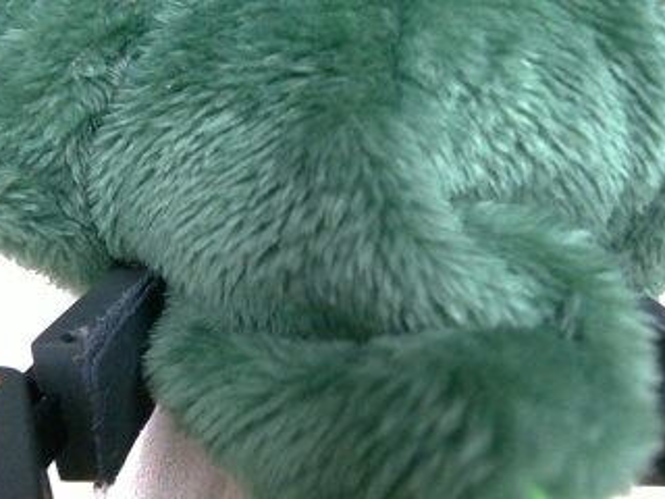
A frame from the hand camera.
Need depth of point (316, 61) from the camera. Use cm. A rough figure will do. 7 cm
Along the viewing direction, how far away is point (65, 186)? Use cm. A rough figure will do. 8 cm
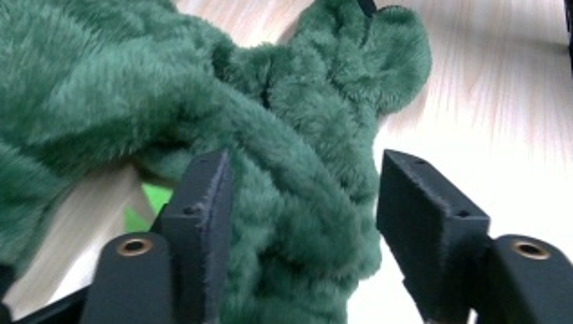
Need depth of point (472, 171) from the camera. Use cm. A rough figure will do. 19 cm
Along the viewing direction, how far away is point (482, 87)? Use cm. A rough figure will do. 23 cm
